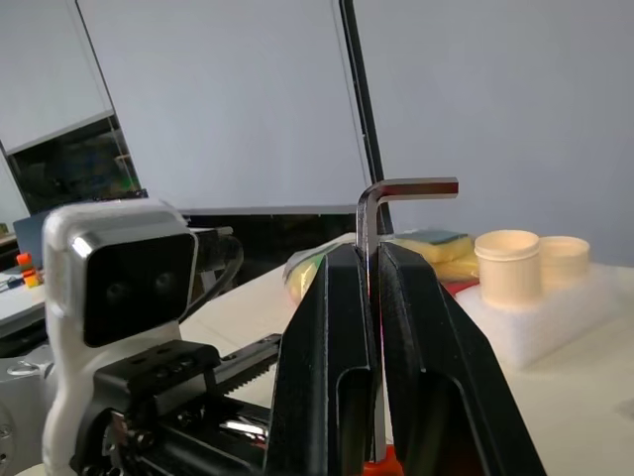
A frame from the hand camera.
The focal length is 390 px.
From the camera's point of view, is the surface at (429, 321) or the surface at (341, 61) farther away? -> The surface at (341, 61)
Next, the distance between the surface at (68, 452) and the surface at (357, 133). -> 950 mm
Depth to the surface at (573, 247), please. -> 386 mm
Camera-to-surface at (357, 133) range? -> 1002 mm
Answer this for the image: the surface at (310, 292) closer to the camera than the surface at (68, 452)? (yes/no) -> Yes
